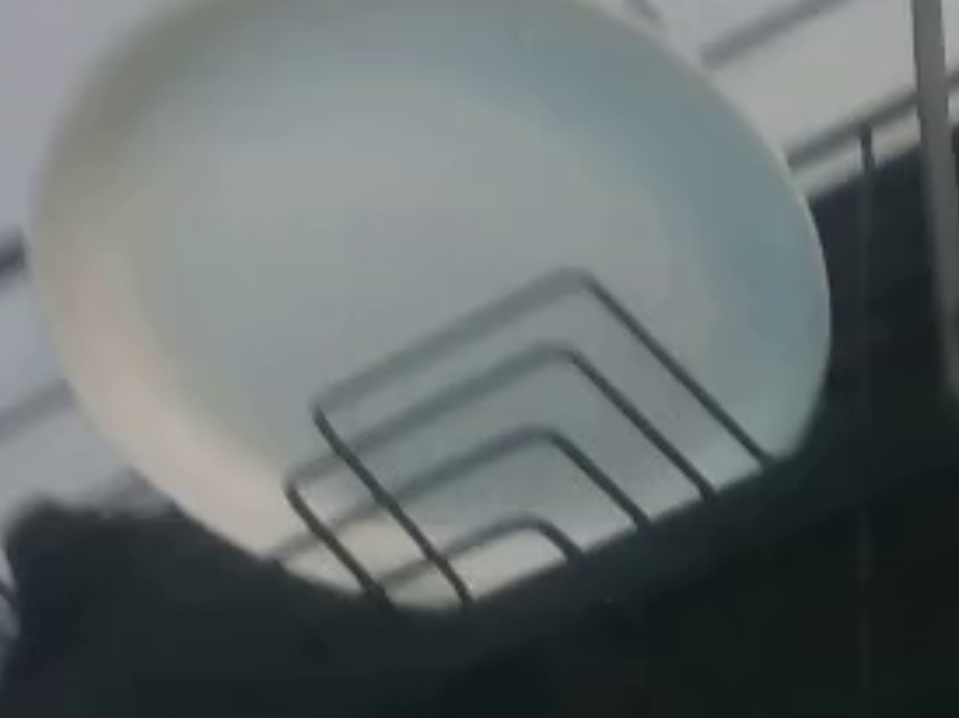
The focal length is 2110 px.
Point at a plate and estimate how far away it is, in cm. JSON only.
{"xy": [414, 211], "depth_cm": 49.6}
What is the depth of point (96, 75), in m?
0.476
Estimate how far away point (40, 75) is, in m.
0.775
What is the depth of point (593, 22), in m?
0.460
